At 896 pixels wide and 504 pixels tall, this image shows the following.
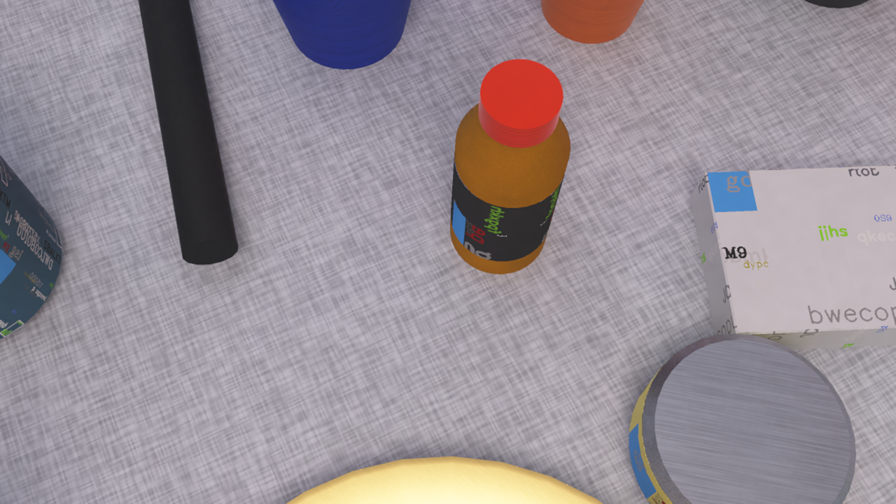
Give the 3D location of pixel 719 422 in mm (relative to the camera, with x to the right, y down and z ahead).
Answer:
(107, 67, 364)

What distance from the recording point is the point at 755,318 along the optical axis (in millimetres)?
391

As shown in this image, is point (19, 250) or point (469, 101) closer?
point (19, 250)

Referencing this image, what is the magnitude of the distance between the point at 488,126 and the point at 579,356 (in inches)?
5.03

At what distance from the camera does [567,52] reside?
0.48m

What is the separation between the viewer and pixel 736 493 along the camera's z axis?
1.156 feet

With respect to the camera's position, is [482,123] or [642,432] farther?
[642,432]

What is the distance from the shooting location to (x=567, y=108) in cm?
46.3

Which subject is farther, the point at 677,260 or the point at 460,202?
the point at 677,260

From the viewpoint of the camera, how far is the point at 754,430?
36.3cm

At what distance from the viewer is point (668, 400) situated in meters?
0.37

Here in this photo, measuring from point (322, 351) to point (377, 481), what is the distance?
0.225 feet

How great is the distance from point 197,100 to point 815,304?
0.29 meters

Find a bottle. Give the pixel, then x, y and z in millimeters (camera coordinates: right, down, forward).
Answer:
[509, 168], at (23, -31, 345)

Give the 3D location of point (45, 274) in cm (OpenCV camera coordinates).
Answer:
(-17.6, 1.0, 40.1)

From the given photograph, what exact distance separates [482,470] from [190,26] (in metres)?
0.26

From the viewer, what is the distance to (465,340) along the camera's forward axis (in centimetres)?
41.2

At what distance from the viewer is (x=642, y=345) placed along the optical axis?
16.26 inches
